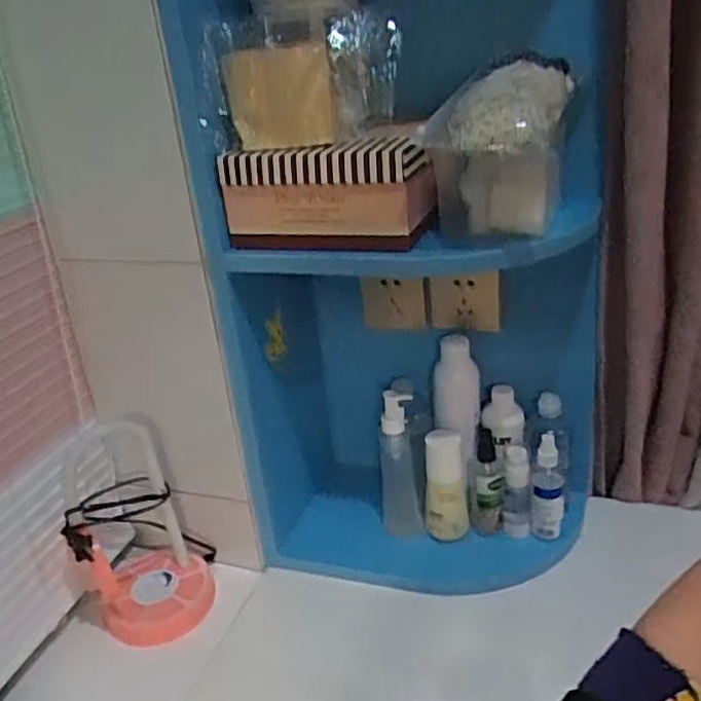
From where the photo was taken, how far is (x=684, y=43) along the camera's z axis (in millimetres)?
633

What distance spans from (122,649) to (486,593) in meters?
0.416

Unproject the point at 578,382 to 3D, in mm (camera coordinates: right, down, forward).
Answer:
(269, 38, 846)

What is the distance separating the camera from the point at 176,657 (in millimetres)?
812

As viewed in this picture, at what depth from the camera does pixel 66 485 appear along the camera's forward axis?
0.825 meters

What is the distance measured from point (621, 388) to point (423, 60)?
44.7cm

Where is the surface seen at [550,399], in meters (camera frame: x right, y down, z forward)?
(0.239, 0.058, 0.858)

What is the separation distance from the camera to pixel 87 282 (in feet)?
2.588

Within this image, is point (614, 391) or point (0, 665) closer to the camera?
point (0, 665)

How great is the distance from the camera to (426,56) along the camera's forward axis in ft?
2.098

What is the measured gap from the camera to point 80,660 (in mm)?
785

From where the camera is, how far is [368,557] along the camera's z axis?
87.5 centimetres

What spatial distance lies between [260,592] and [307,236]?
0.443 meters

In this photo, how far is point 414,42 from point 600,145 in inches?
7.88

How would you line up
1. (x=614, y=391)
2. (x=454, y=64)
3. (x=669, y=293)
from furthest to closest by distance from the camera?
(x=614, y=391) → (x=669, y=293) → (x=454, y=64)

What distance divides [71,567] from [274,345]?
13.19 inches

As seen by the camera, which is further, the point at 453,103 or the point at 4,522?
the point at 4,522

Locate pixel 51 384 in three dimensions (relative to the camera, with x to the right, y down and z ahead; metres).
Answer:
(-0.333, 0.038, 0.798)

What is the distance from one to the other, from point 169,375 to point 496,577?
44.7 cm

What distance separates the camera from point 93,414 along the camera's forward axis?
85.3cm

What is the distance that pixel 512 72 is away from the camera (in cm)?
61.7

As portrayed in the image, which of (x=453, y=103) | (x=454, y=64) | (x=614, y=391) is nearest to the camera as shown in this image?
(x=453, y=103)

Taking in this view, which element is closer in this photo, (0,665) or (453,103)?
(453,103)
